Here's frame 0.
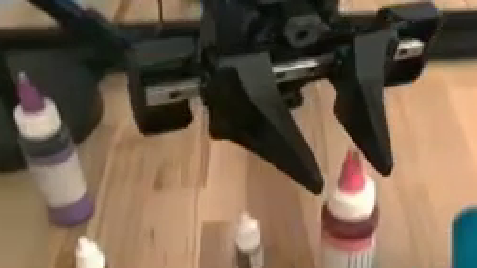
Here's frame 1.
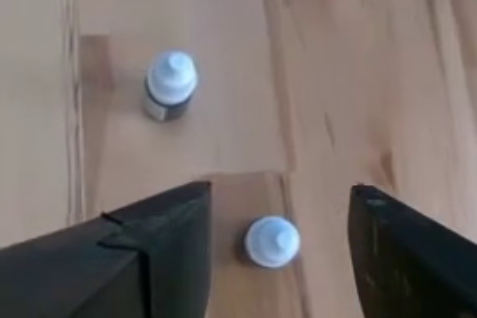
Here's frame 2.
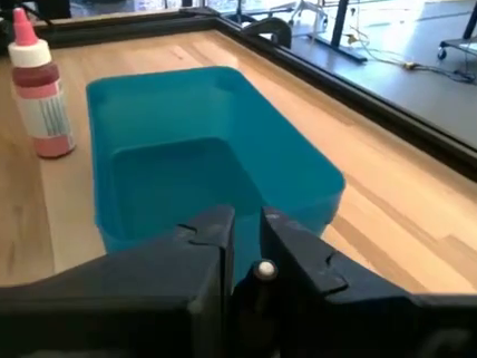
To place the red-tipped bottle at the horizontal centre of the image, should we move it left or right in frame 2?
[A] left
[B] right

[B] right

